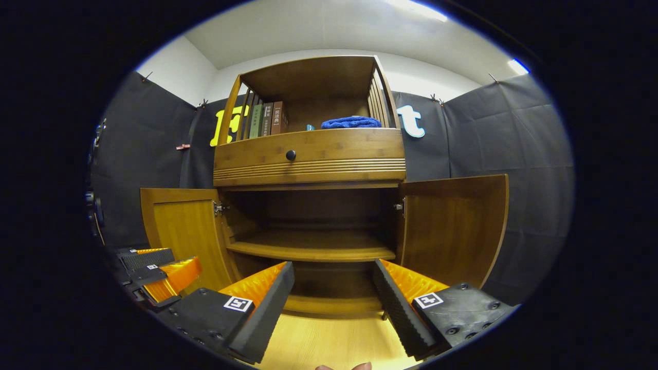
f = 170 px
the point at <219, 181> depth (from camera) (cm): 42.5
depth to the point at <285, 100> (cm): 82.9
the point at <223, 129> camera distance (cm): 46.4
